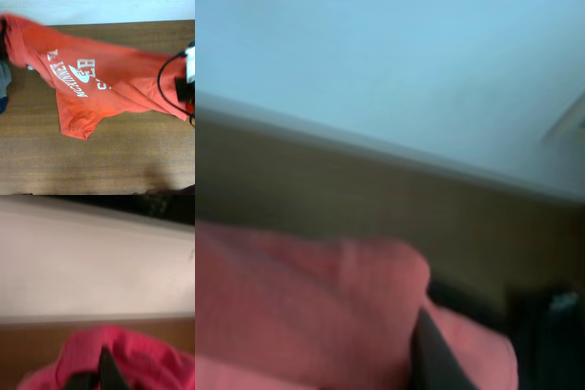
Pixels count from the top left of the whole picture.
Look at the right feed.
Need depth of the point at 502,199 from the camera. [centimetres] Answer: 68.8 centimetres.
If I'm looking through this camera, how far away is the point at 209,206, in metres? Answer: 0.494 metres.
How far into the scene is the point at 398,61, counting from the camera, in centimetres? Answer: 52.9 centimetres.
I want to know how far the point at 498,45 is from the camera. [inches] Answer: 19.7 inches.
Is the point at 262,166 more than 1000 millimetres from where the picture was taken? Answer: No.
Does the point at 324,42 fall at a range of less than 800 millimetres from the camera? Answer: Yes.
